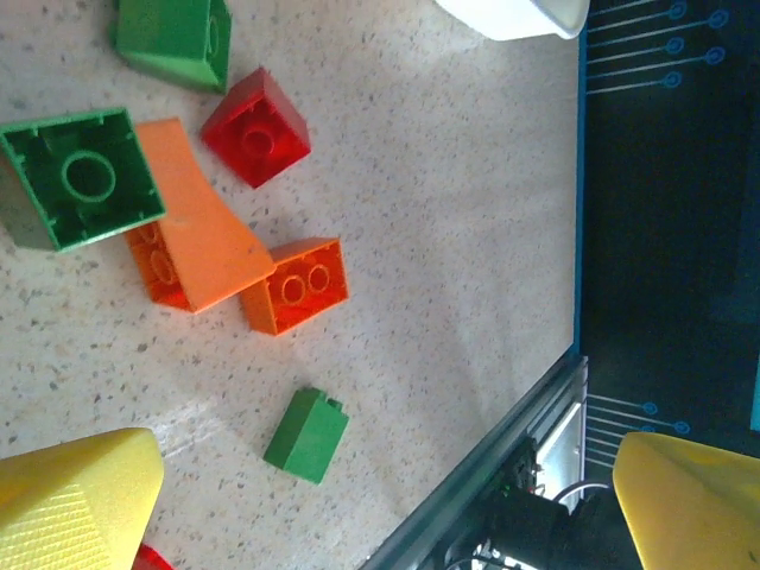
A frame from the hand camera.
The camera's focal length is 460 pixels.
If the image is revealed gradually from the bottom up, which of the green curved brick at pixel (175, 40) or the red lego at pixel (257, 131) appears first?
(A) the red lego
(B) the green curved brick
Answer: A
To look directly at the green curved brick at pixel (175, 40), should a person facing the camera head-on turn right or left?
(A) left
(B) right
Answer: B
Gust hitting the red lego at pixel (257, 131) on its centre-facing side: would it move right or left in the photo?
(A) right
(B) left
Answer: B
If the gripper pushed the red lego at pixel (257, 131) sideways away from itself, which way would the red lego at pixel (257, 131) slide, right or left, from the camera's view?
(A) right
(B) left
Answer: B
